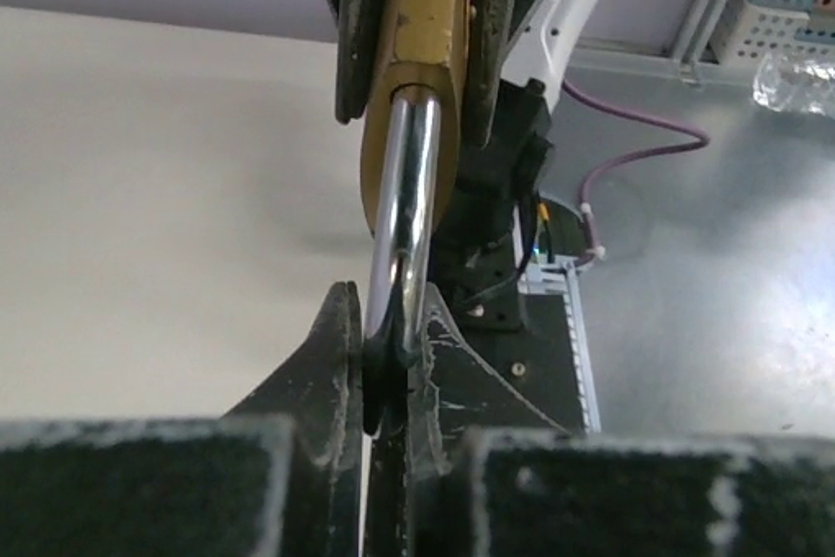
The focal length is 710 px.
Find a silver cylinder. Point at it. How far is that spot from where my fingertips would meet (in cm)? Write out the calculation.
Where the fingertips would meet: pixel (387, 295), depth: about 14.9 cm
Silver cylinder: pixel (416, 115), depth: about 10.5 cm
Forward = object depth - fingertip depth = 10.5 - 14.9 = -4.4 cm
Right of the fingertips: about 0.5 cm
Down from the fingertips: about -3.2 cm
Straight-line distance = sqrt(forward^2 + right^2 + down^2) = sqrt((-4.4)^2 + 0.5^2 + (-3.2)^2) = 5.5 cm
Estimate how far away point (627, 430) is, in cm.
46.4
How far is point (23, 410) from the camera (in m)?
0.433
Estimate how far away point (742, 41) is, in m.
0.745
